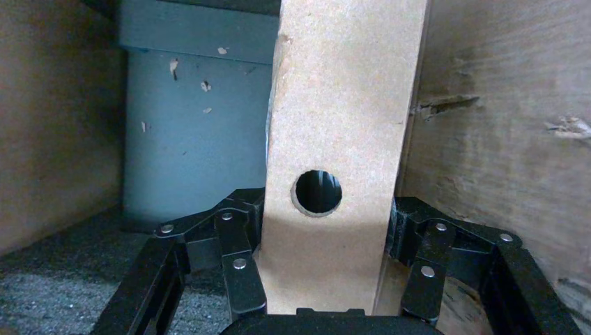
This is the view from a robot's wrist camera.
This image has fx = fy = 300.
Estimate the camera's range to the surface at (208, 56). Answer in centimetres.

Estimated at 25.4 cm.

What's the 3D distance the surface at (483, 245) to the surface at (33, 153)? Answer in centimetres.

31.5 cm

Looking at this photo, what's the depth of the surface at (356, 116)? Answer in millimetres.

Estimated at 120 mm.

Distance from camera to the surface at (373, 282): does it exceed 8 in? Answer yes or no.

No.

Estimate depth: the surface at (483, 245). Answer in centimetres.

Close to 10.2 cm.

